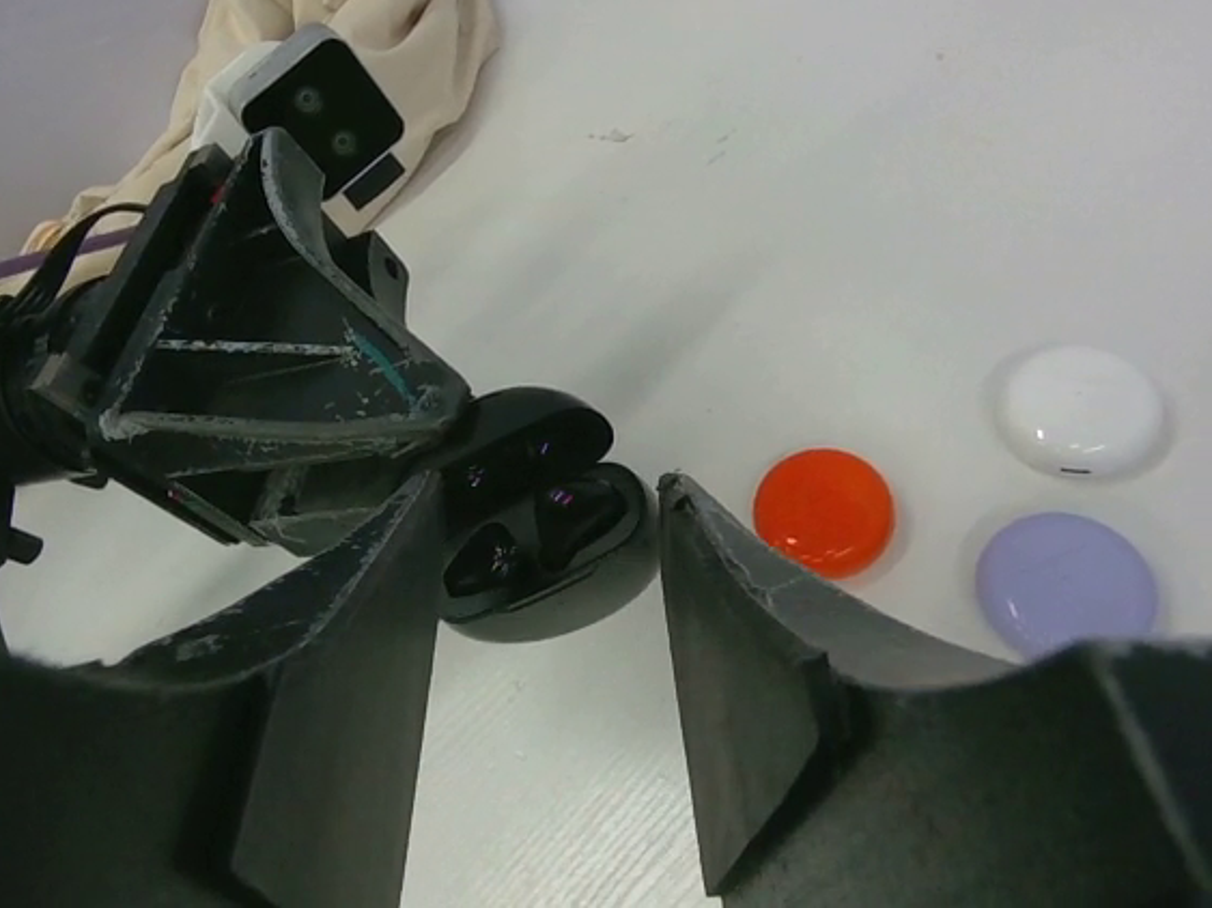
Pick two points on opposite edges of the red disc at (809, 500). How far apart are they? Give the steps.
True size ~ 4.8 cm
Edge pixels: (766, 476), (890, 544)
Size in pixels = sqrt((890 - 766)**2 + (544 - 476)**2) = 141 px
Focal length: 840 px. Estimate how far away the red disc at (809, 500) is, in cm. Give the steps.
Depth = focal length * true size / size in pixels = 840 * 4.8 / 141 = 28.6 cm
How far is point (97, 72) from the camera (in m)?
0.592
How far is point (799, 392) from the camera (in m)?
0.346
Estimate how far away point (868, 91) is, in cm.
42.6
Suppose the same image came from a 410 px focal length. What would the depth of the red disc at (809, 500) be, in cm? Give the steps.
Depth = focal length * true size / size in pixels = 410 * 4.8 / 141 = 14.0 cm
